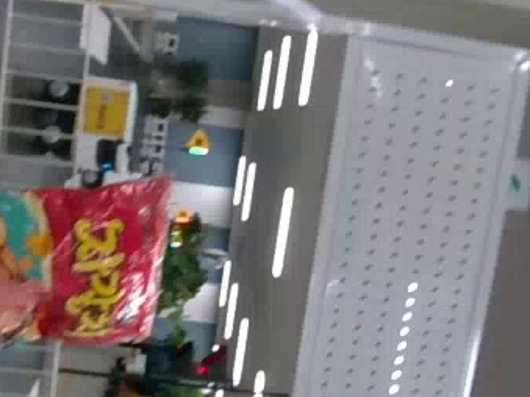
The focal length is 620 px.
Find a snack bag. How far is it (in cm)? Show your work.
Location: (58, 263)
Edge pixels: (39, 189), (43, 336)
Size in the image = √((43 − 39)² + (336 − 189)²) = 147 px
Physical size ≈ 13.5 cm
Depth = focal length × physical size / size in the image = 620 × 13.5 / 147 = 56.9 cm
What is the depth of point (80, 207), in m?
0.529
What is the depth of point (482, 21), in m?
1.785
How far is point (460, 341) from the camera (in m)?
0.646
